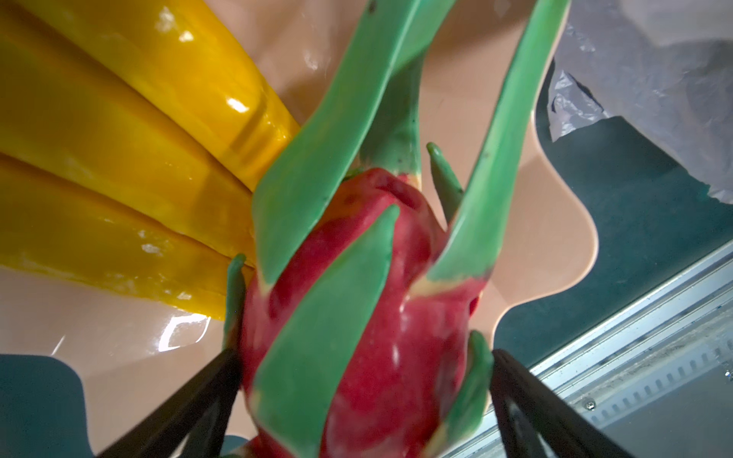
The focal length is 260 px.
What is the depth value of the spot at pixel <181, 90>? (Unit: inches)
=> 3.1 inches
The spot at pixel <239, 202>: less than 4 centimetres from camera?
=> no
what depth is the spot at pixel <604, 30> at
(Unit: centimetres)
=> 13.2 centimetres
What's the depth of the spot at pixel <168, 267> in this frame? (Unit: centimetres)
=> 10.4 centimetres
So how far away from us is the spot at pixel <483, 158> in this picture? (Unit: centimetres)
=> 6.2 centimetres
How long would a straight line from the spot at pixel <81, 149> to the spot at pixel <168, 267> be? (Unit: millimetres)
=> 47 millimetres
